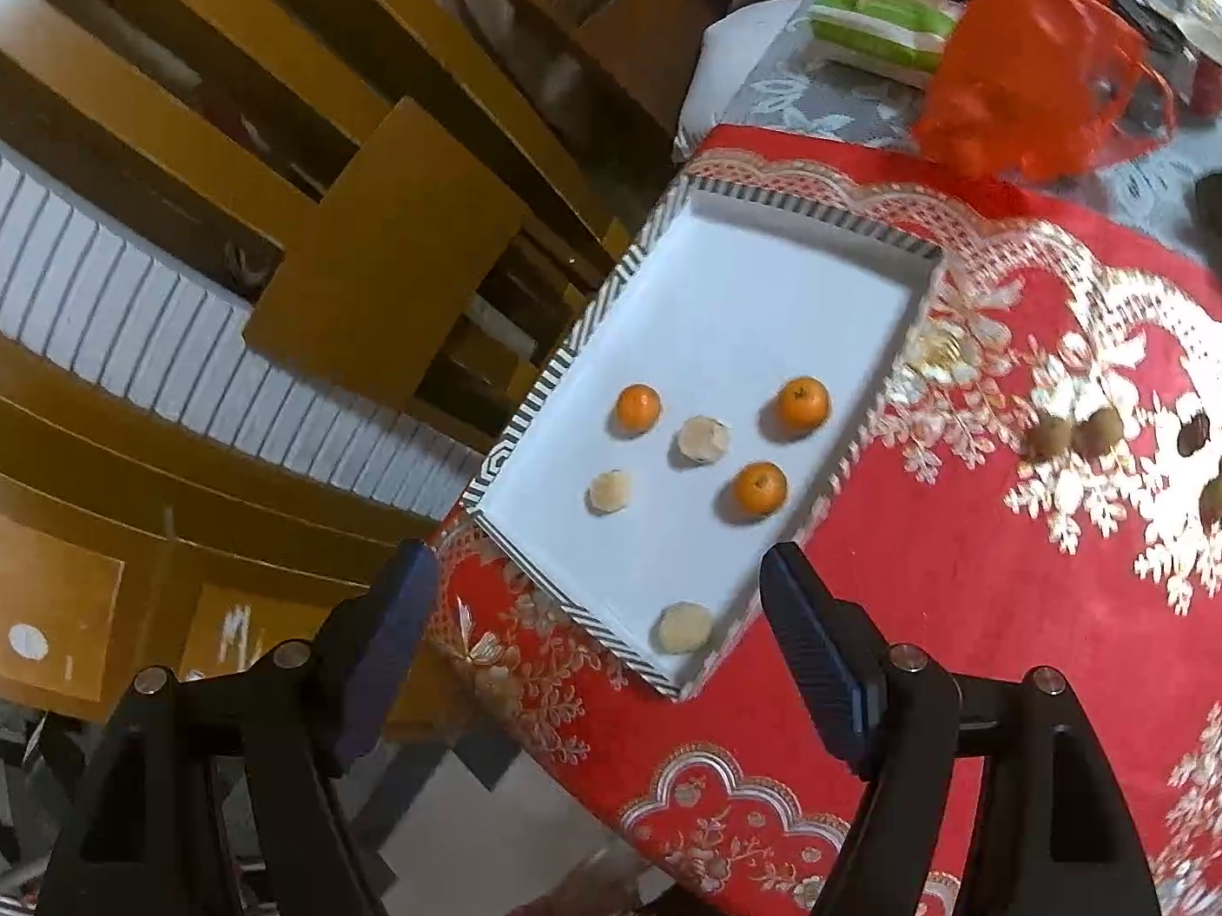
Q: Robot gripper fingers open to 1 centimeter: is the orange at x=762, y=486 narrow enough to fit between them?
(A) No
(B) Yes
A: A
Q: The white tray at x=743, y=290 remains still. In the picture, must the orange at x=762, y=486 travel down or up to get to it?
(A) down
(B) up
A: B
